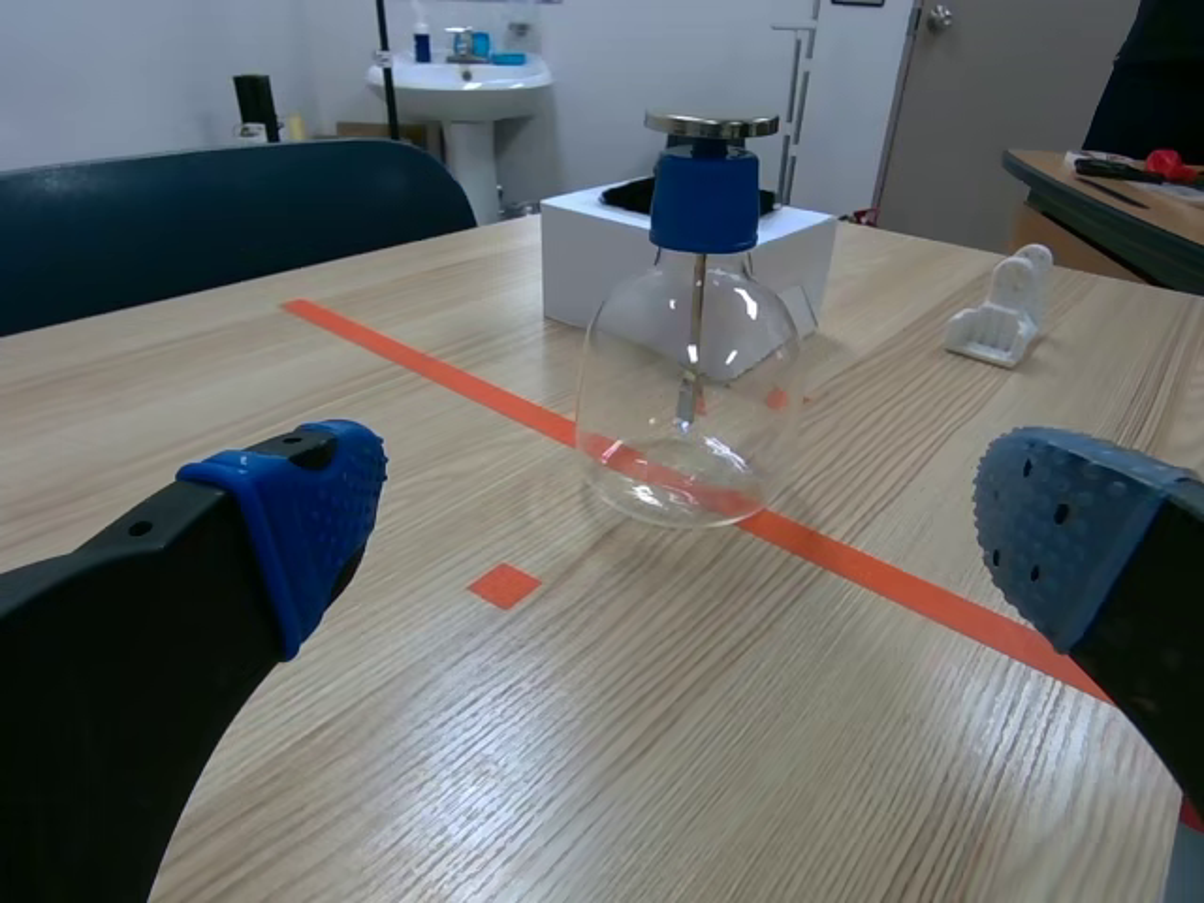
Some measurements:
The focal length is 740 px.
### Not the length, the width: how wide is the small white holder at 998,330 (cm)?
3.9 centimeters

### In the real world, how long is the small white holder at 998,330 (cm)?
7.3 centimeters

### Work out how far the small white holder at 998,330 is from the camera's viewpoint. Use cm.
47.3 centimeters

